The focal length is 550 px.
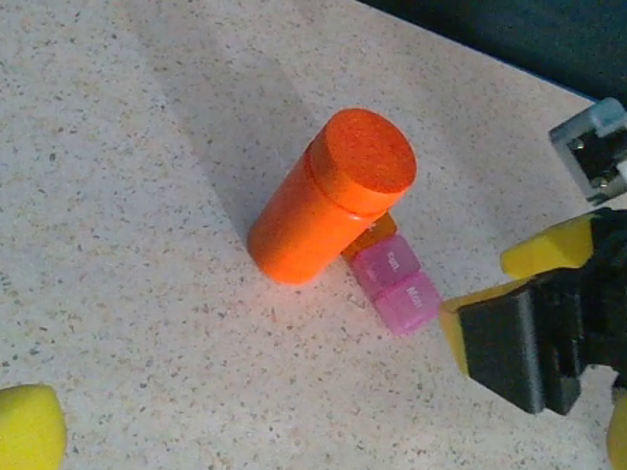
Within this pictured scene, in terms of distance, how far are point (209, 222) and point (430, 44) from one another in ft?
1.020

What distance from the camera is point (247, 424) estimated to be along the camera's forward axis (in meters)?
0.291

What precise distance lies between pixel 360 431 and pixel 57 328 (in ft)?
0.565

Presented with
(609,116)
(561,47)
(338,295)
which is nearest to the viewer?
(609,116)

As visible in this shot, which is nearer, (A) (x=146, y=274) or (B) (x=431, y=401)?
(A) (x=146, y=274)

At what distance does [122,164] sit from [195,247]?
0.218 ft

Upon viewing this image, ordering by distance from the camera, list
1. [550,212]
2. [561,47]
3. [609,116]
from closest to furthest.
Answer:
[609,116], [550,212], [561,47]

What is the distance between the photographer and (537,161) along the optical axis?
51.1 centimetres

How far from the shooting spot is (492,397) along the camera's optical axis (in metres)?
0.367

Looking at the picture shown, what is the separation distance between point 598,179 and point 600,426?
248 millimetres

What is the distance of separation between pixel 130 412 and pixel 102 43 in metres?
0.236

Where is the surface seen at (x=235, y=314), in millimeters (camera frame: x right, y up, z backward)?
(-44, -45, -316)

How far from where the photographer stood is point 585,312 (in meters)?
0.228

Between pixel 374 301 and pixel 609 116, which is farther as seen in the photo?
pixel 374 301

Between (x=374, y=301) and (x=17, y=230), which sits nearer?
(x=17, y=230)

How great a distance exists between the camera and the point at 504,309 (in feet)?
0.789

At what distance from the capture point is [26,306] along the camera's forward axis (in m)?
0.271

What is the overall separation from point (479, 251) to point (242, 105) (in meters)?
0.211

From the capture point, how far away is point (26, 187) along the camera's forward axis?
0.296 metres

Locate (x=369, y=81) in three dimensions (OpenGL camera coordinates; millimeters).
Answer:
(47, 130, -458)

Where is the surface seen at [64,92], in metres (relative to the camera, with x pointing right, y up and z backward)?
(-0.150, 0.086, -0.331)

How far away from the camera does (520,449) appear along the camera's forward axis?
0.358 metres

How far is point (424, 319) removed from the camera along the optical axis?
13.65 inches
